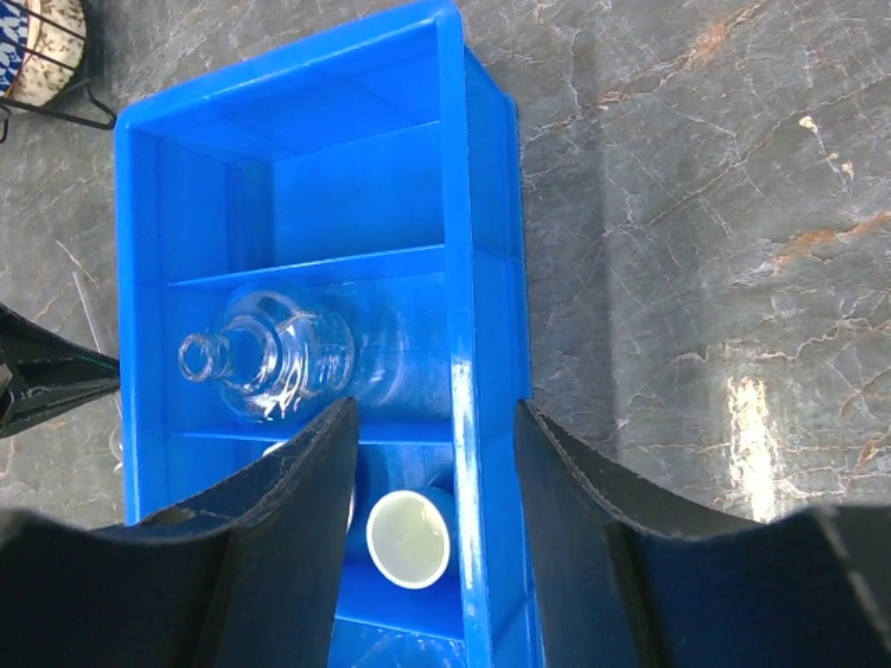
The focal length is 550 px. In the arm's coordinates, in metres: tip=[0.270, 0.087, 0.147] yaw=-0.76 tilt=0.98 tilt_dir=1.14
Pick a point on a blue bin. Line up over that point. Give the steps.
Blue bin: pixel (341, 163)
Going straight down, the gripper lands at: (557, 386)
Offset right in the picture ≈ -0.123 m
Offset up in the picture ≈ 0.130 m
Picture right, in the arm's axes = (cos(yaw), sin(yaw)) = (cos(-0.76), sin(-0.76)) = (0.725, -0.689)
Picture up, in the arm's axes = (-sin(yaw), cos(yaw)) = (0.689, 0.725)
Move = offset right · picture right + offset up · picture up = -0.123 · (0.725, -0.689) + 0.130 · (0.689, 0.725) = (0.000, 0.179) m
New position = tip + move = (0.270, 0.087) + (0.000, 0.179) = (0.270, 0.266) m
Distance to move = √(0.000² + 0.179²) = 0.179 m
Lined up already (within 0.02 m)? 0.179 ≥ 0.02, so no
